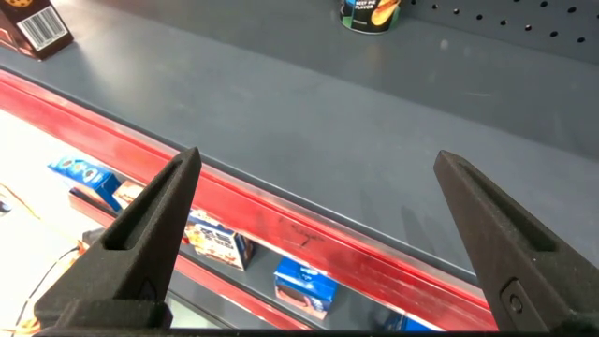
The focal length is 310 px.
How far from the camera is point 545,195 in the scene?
9.32 inches

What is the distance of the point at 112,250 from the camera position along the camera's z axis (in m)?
0.079

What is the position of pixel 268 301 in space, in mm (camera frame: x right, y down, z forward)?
(-57, 256, 584)

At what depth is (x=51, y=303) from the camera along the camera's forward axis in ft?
0.206

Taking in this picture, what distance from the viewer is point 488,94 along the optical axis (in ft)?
0.991

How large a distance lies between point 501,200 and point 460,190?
1.4 cm

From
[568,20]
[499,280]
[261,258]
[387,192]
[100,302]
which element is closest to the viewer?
[100,302]

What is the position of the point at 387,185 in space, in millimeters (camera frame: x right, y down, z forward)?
(71, 14, 240)

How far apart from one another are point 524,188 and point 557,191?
26 mm

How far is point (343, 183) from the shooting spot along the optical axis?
0.241 metres

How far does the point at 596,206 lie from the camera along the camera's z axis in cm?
23.2

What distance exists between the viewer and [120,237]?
8.2 centimetres

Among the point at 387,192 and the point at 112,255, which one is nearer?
the point at 112,255

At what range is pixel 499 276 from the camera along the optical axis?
84mm

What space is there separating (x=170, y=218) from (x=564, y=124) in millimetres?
347

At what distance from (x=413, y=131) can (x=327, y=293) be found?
12.36 inches

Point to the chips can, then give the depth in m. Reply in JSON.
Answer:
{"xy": [369, 14], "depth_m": 0.358}

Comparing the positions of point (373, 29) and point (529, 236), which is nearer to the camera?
point (529, 236)
